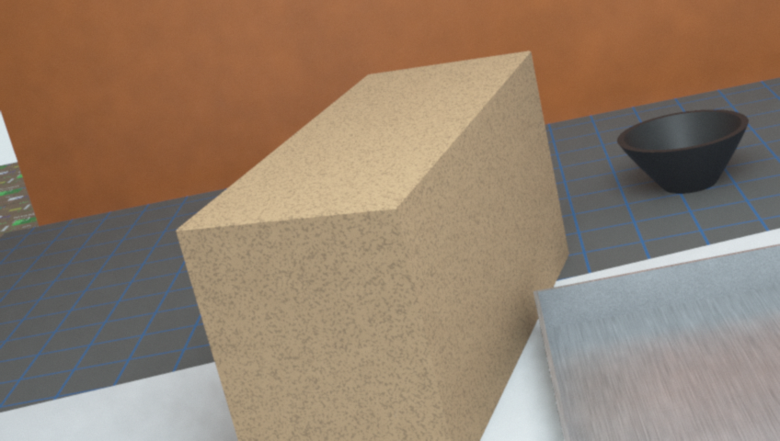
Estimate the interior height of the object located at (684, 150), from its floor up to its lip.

about 0.030m

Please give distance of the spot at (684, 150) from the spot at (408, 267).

about 0.328m

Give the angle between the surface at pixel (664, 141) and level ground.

about 57 deg

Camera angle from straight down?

about 72 deg

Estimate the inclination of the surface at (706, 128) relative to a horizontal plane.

about 58 deg

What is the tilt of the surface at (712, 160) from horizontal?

about 57 deg

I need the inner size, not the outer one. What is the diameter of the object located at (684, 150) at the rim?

about 0.076m

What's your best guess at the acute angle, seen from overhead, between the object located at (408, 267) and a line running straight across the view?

about 71 deg

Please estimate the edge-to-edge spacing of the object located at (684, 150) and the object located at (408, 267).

about 0.082m

